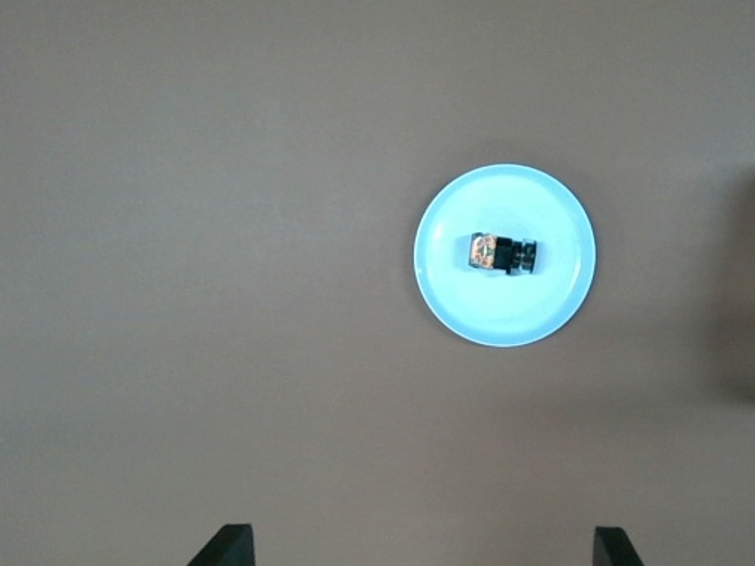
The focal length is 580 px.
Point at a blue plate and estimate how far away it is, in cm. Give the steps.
Location: (507, 200)
Edge pixels: (504, 164), (504, 346)
Apparent size = 346 − 164 = 182 px
Actual size ≈ 18.6 cm
Distance from the camera = focal length × actual size / apparent size = 580 × 18.6 / 182 = 59.3 cm
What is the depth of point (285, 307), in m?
0.625
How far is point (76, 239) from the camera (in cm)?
61.9
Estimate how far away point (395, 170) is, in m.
0.602
